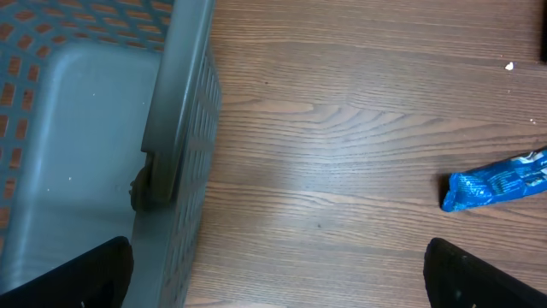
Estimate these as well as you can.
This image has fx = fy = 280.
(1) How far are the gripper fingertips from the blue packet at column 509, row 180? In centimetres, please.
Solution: 43.0 centimetres
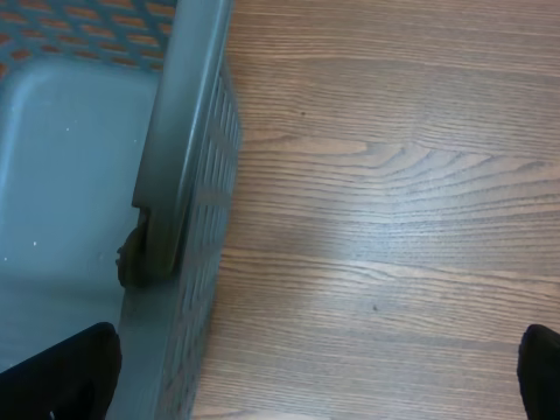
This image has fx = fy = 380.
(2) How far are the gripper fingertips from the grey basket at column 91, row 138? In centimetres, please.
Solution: 38.7 centimetres
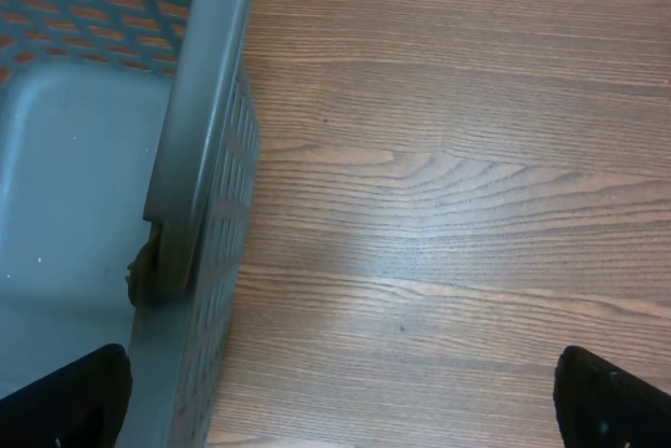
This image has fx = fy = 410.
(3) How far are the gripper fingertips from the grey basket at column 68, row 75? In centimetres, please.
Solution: 42.7 centimetres
